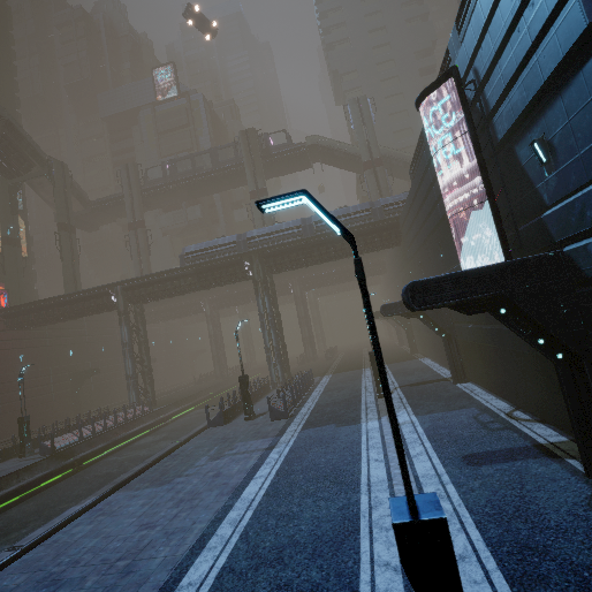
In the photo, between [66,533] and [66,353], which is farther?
[66,353]

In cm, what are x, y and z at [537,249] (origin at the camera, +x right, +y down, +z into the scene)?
(619, -122, 937)

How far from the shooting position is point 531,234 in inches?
373

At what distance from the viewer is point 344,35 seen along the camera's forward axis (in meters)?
59.0

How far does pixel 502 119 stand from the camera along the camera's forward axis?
9517mm

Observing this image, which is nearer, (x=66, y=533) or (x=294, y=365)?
(x=66, y=533)

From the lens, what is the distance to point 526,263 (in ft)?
27.4

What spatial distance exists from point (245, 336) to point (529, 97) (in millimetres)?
63716

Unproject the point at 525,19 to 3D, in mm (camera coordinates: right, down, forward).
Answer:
(4890, -5907, 7549)

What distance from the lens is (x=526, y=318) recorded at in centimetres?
840

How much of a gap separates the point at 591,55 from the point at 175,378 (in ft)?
227

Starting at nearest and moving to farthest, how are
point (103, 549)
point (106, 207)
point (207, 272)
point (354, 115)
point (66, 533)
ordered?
1. point (103, 549)
2. point (66, 533)
3. point (207, 272)
4. point (354, 115)
5. point (106, 207)

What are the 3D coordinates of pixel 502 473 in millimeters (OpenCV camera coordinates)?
(5010, 4286, 9105)

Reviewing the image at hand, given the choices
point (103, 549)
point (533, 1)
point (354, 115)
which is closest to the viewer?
point (533, 1)

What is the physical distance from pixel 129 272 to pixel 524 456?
2607 inches

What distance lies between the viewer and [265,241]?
32015 mm

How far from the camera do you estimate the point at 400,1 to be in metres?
57.7

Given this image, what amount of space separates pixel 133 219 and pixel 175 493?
41.8 metres

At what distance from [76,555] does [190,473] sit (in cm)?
477

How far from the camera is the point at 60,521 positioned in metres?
12.9

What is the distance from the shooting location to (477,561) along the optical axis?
6.32 metres

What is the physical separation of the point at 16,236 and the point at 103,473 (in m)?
38.2

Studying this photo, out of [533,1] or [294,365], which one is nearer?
[533,1]
